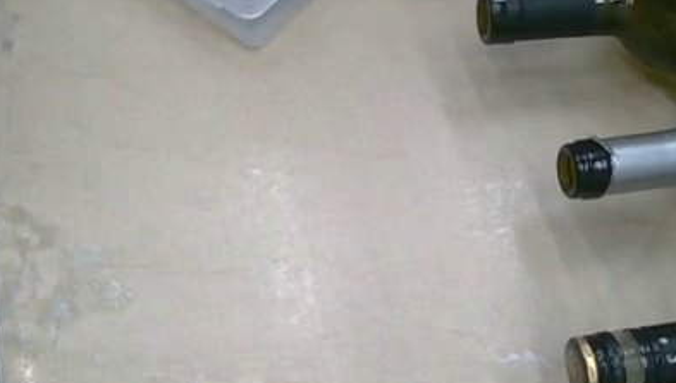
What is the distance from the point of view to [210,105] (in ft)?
1.350

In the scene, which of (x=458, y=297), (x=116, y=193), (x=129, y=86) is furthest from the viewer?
(x=129, y=86)

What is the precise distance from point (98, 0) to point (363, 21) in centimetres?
14.9

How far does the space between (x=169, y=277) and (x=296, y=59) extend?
0.463ft

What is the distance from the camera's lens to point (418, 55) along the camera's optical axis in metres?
0.429

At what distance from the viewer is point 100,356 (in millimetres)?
351

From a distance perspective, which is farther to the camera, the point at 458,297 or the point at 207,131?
the point at 207,131

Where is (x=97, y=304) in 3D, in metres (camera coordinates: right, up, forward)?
(-0.111, -0.053, 0.362)

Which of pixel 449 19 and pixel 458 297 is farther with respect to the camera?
pixel 449 19

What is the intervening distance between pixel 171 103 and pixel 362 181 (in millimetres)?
110

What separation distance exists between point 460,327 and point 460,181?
80 mm

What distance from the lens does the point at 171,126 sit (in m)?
0.406

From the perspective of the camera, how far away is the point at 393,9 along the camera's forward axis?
443 millimetres

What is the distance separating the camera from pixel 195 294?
36.4 centimetres

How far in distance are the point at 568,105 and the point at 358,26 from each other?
0.129 meters

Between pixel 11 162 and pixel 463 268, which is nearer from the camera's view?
pixel 463 268

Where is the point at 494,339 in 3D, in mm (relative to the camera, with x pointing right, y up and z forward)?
(76, -72, 354)

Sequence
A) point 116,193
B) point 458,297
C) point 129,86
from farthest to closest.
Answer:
point 129,86, point 116,193, point 458,297

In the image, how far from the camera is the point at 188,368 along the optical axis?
0.348m

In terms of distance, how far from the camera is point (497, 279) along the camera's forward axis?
1.207ft

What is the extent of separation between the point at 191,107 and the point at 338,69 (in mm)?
82

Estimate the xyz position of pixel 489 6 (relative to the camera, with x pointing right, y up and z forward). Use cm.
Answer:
(7.7, 9.3, 37.3)

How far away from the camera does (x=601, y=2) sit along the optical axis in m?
0.375
